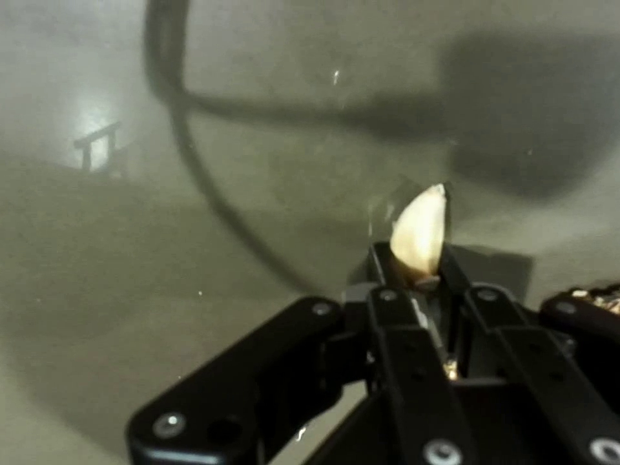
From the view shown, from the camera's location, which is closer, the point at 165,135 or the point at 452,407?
the point at 452,407

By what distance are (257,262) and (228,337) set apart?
3.6 cm

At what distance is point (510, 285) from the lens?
6.71 inches

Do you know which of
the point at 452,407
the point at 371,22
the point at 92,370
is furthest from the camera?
the point at 92,370

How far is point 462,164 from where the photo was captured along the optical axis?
0.154 m

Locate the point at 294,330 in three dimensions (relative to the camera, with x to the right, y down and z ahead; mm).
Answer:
(-4, 23, 111)

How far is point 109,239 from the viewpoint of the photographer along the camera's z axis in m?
0.174

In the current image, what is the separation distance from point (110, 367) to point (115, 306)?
31 mm

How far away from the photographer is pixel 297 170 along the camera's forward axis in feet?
0.520

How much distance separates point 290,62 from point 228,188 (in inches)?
1.83

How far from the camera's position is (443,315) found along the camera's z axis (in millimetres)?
149

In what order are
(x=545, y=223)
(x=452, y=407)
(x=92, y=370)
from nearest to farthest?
(x=452, y=407), (x=545, y=223), (x=92, y=370)

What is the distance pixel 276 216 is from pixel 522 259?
0.291ft

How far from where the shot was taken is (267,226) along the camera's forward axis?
6.59 inches

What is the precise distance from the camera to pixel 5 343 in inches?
7.73

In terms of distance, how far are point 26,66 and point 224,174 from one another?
0.068 m

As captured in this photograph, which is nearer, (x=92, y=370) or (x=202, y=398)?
(x=202, y=398)

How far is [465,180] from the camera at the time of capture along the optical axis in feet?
0.511

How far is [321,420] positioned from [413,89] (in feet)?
0.451

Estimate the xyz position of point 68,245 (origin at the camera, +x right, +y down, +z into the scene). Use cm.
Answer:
(-8.8, 0.5, 17.6)

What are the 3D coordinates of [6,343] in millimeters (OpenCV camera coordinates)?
(-122, 45, 196)

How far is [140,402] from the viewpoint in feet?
0.673

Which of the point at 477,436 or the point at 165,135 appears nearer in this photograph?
the point at 477,436
